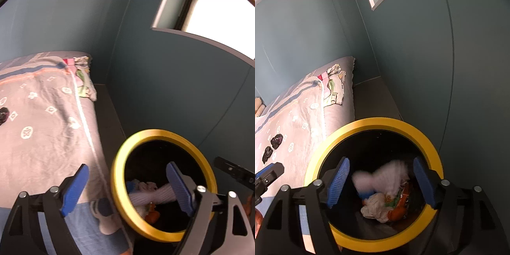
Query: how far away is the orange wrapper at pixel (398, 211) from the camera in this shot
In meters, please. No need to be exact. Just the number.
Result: 0.30
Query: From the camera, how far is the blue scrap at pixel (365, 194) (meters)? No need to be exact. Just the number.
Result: 0.33
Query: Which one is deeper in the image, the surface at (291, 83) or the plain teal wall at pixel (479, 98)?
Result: surface at (291, 83)
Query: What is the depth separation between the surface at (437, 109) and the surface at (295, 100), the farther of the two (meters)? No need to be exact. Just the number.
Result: 0.36
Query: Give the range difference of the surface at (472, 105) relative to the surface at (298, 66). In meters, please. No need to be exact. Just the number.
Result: -1.07
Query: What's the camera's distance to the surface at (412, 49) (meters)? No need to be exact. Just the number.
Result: 0.31
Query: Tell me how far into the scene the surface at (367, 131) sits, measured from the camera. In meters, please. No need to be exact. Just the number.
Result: 0.28
